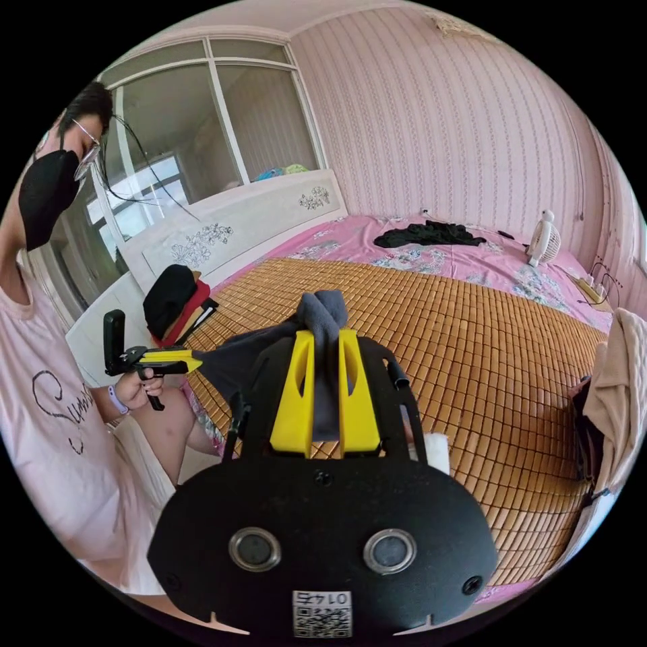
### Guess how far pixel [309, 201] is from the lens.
154.3 cm

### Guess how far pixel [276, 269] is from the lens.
111.3 cm

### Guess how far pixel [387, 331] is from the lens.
54.4 cm

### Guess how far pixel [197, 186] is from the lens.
95.3 cm

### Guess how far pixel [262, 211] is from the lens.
126.4 cm

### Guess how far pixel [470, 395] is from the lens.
33.4 cm

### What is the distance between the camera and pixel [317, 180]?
154.8 cm

